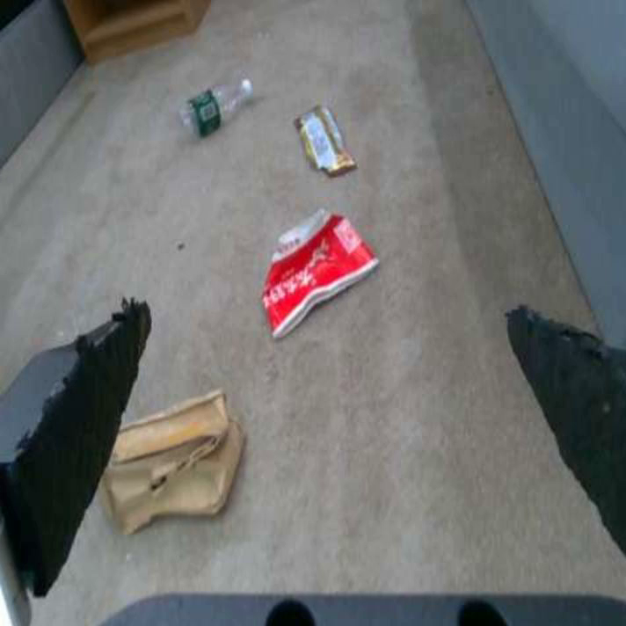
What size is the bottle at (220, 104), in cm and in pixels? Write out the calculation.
True size: about 16.9 cm
Endpoints: (185, 124), (252, 88)
Size in the image = sqrt((252 - 185)^2 + (124 - 88)^2) = 76 px
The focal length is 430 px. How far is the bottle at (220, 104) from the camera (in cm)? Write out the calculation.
Distance from the camera = focal length * true size / size in the image = 430 * 16.9 / 76 = 95.6 cm
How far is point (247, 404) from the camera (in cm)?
52.4
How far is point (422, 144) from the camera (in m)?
0.739
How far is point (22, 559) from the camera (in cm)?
7.3
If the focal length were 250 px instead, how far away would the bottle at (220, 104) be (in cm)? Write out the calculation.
Distance from the camera = focal length * true size / size in the image = 250 * 16.9 / 76 = 55.6 cm
